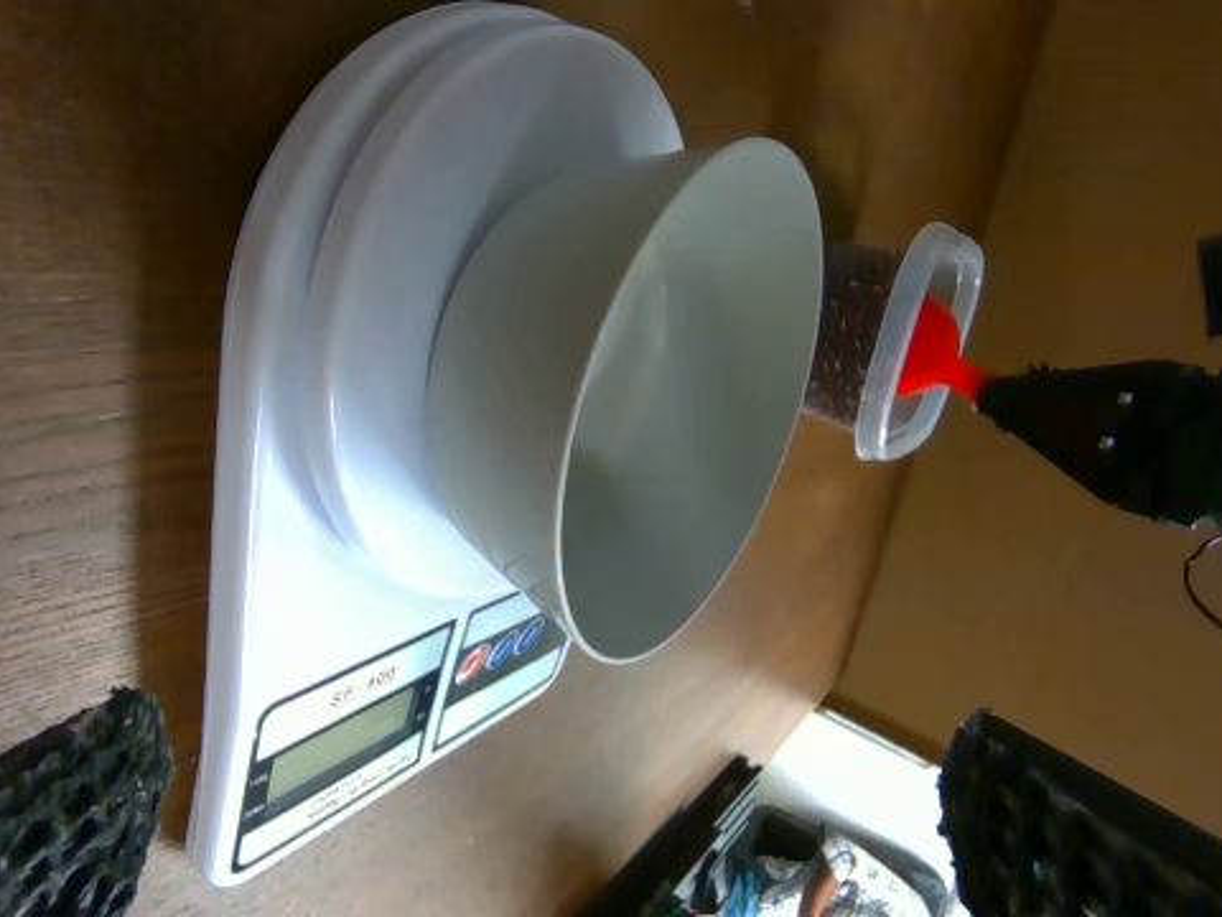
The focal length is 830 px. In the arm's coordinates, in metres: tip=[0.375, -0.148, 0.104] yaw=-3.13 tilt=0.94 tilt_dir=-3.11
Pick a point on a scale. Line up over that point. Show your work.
Scale: at (383, 650)
Where the gripper would land: (66, 471)
Error right in the picture ≈ 0.057 m
Error up in the picture ≈ -0.070 m
Picture right, in the arm's axes = (cos(yaw), sin(yaw)) = (cos(-3.13), sin(-3.13)) = (-1.000, -0.012)
Picture up, in the arm's axes = (-sin(yaw), cos(yaw)) = (0.012, -1.000)
Move = error right · picture right + error up · picture up = 0.057 · (-1.000, -0.012) + (-0.070) · (0.012, -1.000) = (-0.058, 0.069) m
Goal = tip + move = (0.375, -0.148) + (-0.058, 0.069) = (0.317, -0.079) m
Length of the move = √((-0.058)² + 0.069²) = 0.090 m
Lined up before moving (within 0.02 m)? 0.090 ≥ 0.02, so no
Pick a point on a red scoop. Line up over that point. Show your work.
Red scoop: at (938, 368)
Where the gripper would land: (66, 471)
Error right in the picture ≈ 0.394 m
Error up in the picture ≈ -0.070 m, after correcting for the viewing angle (in raw pixels, the point is above the landing spot)
Picture right, in the arm's axes = (cos(yaw), sin(yaw)) = (cos(-3.13), sin(-3.13)) = (-1.000, -0.012)
Picture up, in the arm's axes = (-sin(yaw), cos(yaw)) = (0.012, -1.000)
Move = error right · picture right + error up · picture up = 0.394 · (-1.000, -0.012) + (-0.070) · (0.012, -1.000) = (-0.395, 0.065) m
Goal = tip + move = (0.375, -0.148) + (-0.395, 0.065) = (-0.020, -0.083) m
Length of the move = √((-0.395)² + 0.065²) = 0.400 m
Lined up before moving (within 0.02 m)? 0.400 ≥ 0.02, so no
